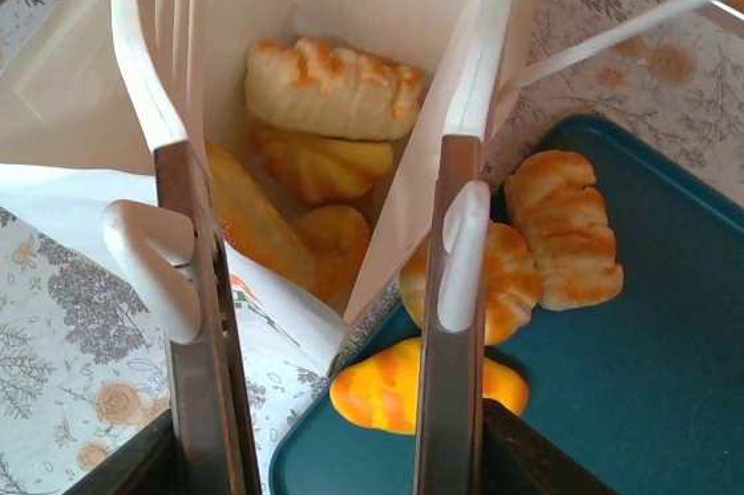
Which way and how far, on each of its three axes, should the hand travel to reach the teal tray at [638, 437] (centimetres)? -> Right by 21.0 cm, down by 19.3 cm, forward by 18.1 cm.
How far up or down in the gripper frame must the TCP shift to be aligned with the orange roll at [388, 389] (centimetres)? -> Down by 14.8 cm.
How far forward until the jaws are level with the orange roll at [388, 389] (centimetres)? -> 17.8 cm.
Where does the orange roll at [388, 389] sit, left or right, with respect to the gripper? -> Right.
